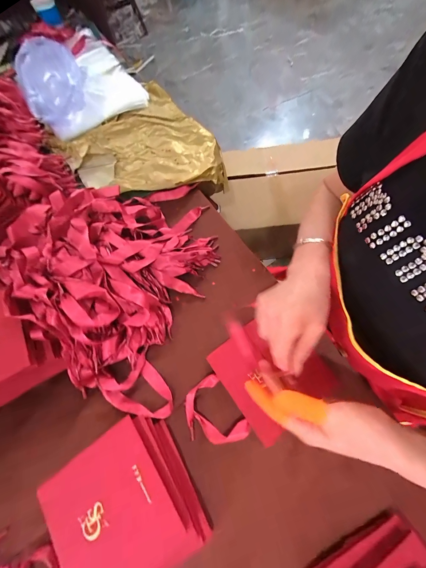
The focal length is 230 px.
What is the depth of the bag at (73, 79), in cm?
57.5
